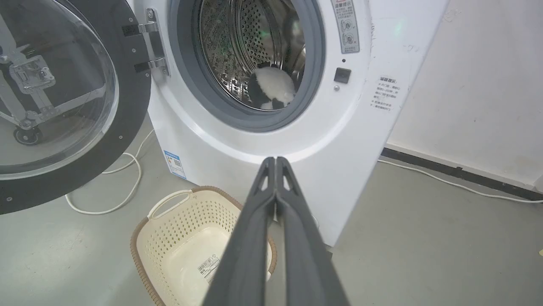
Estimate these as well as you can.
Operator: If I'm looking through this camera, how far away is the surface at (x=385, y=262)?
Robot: 57.5 cm
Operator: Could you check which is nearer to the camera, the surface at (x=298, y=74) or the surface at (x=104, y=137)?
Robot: The surface at (x=104, y=137)
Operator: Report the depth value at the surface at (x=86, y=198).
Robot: 71.0 cm
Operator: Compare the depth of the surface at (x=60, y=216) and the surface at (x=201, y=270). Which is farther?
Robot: The surface at (x=60, y=216)
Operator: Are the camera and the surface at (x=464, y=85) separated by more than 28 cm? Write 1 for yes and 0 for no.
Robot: 1
